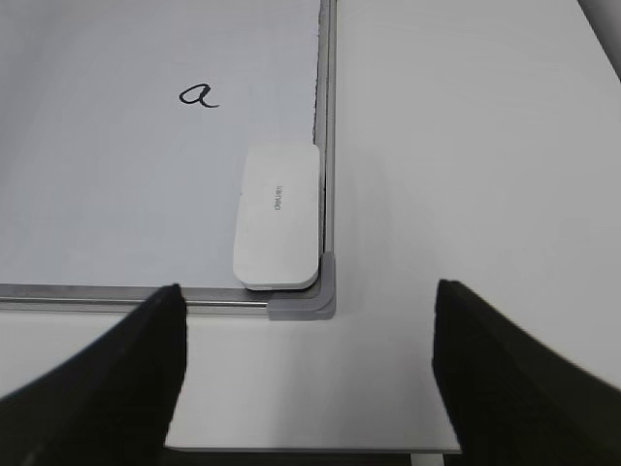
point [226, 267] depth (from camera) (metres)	0.361
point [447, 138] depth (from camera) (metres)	0.435
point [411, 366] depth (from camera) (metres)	0.320
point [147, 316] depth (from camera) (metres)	0.098
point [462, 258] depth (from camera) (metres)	0.364
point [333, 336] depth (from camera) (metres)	0.333
